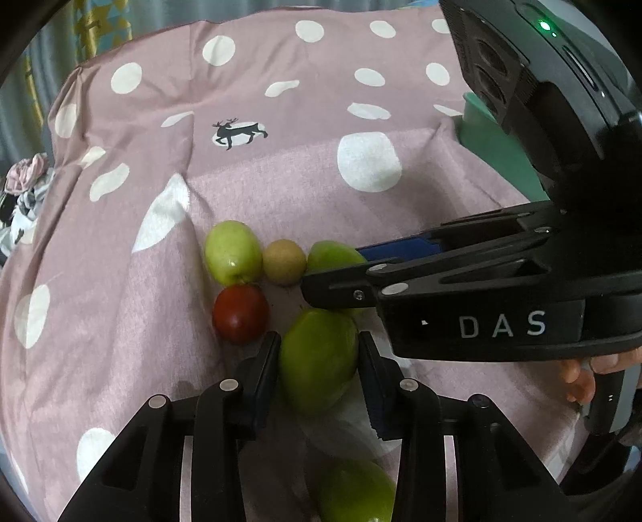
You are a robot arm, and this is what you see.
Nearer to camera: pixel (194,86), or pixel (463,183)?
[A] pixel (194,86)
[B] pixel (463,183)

[B] pixel (463,183)

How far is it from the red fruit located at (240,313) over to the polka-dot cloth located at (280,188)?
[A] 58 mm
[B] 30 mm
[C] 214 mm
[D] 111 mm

[D] 111 mm

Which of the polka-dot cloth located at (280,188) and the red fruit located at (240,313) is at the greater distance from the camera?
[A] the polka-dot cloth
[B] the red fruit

[A] the polka-dot cloth

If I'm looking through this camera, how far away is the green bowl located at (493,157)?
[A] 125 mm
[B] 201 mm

[B] 201 mm

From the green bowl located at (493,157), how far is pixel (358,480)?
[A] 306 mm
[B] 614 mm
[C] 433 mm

[A] 306 mm

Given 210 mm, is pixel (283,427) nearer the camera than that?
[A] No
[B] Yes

[B] Yes

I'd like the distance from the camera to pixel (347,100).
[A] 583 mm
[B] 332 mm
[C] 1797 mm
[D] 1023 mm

[B] 332 mm

